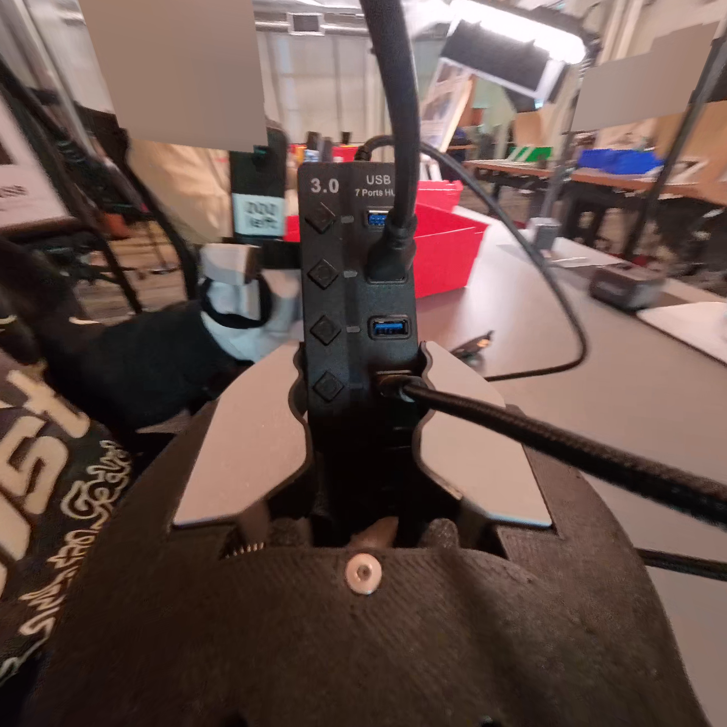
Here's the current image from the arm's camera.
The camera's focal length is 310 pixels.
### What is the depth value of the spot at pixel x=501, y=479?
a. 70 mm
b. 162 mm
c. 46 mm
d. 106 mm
a.

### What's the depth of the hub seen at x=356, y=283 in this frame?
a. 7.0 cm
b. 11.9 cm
b.

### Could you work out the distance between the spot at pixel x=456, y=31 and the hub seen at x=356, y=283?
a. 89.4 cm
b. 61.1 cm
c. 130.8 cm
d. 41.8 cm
a.

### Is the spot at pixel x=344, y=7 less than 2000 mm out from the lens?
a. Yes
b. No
b.

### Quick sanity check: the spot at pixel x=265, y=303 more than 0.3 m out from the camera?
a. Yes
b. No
b.

